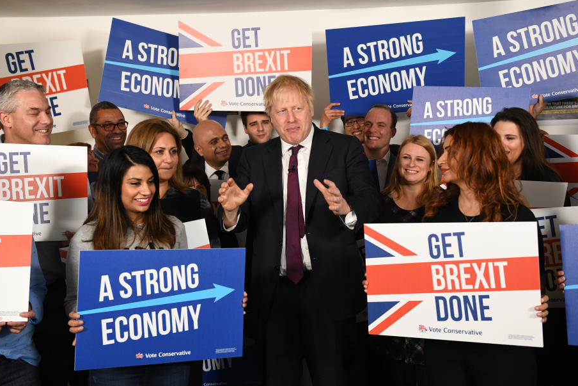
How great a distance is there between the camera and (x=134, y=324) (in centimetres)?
214

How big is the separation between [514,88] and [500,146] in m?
1.38

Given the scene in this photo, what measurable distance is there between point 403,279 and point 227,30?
262 cm

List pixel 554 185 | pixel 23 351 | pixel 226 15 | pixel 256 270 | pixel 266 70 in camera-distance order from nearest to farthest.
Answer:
pixel 23 351
pixel 256 270
pixel 554 185
pixel 266 70
pixel 226 15

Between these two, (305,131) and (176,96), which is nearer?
(305,131)

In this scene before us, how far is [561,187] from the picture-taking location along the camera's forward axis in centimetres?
302

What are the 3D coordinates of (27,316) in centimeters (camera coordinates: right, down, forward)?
(-97, 46, 205)

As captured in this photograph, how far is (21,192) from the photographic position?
9.16ft

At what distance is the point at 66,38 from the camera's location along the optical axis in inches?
191

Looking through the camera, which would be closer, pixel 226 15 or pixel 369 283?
pixel 369 283

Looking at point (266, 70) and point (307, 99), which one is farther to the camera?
point (266, 70)

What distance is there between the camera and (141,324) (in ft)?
7.06

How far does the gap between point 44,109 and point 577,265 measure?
2773mm

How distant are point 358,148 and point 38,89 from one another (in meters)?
1.84

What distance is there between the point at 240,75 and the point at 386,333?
97.7 inches

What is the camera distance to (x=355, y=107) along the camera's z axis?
4.13 meters

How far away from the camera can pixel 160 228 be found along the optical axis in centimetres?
236

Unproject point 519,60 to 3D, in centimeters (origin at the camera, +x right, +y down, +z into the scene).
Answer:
(170, -98, 408)

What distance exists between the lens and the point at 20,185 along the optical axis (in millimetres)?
2785

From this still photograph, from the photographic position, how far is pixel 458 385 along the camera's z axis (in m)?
2.12

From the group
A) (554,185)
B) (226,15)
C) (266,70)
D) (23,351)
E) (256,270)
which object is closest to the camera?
(23,351)

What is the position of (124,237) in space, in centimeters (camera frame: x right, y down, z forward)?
(-68, 18, 228)

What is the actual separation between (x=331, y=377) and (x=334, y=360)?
3.0 inches
